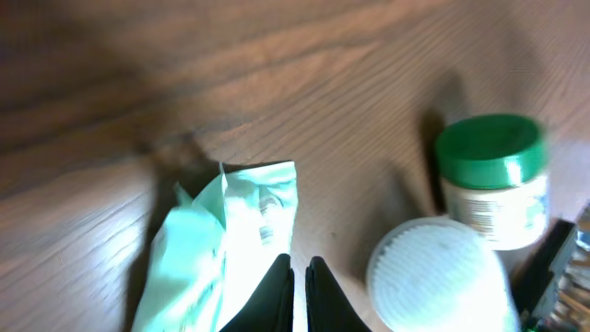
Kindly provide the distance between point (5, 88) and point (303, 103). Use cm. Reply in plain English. The distance separating point (5, 88) and point (303, 103) is roughly 11.6 cm.
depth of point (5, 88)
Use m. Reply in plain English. From where the picture was taken, point (5, 88) is about 0.095 m away.
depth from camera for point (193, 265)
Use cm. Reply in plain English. Point (193, 265) sits 12.0 cm from the camera.
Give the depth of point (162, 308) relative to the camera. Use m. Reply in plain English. Point (162, 308) sits 0.115 m from the camera.
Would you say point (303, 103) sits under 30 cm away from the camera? Yep
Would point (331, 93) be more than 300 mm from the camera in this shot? Nope
